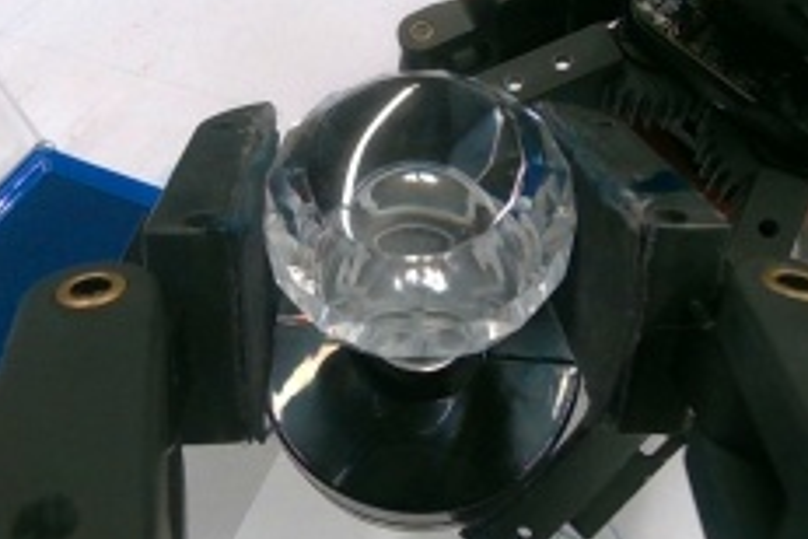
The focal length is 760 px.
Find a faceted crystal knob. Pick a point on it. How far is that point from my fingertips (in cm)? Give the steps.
Where the fingertips would meet: pixel (401, 184), depth ~ 10.8 cm
Faceted crystal knob: pixel (421, 187), depth ~ 8.6 cm
Forward = object depth - fingertip depth = 8.6 - 10.8 = -2.2 cm
Right of the fingertips ~ 0.1 cm
Down from the fingertips ~ 0.1 cm
Distance = sqrt(forward**2 + right**2 + down**2) = sqrt((-2.2)**2 + 0.1**2 + 0.1**2) = 2.2 cm
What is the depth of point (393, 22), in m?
0.362
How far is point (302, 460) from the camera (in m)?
0.108
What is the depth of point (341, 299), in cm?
8.5
